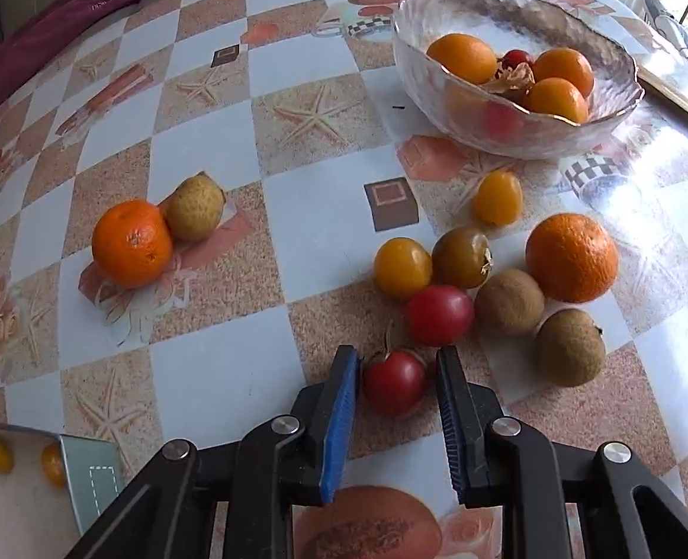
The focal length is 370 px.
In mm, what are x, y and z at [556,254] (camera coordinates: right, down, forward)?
(72, -8, 109)

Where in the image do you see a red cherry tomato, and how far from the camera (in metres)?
(394, 381), 0.111 metres

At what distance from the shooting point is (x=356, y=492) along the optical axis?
11.3cm

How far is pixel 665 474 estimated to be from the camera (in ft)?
0.302

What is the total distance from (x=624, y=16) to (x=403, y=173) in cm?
32.8

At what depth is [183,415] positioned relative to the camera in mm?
130

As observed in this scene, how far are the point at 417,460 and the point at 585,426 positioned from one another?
2.61 inches

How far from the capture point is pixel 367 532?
0.351ft

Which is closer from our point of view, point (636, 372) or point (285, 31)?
point (636, 372)

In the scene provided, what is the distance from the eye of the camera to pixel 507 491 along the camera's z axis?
0.063m

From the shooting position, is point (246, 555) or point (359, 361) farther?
point (359, 361)

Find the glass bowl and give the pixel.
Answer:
(603, 42)

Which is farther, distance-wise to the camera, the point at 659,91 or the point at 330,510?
the point at 659,91

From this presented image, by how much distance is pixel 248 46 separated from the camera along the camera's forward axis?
217 mm

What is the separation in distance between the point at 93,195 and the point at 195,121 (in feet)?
0.257

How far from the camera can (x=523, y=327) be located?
110 mm

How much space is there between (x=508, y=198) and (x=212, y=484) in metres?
0.137

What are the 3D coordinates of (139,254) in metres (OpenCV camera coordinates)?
(-0.084, -0.009, 0.132)

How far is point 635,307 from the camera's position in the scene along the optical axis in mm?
122
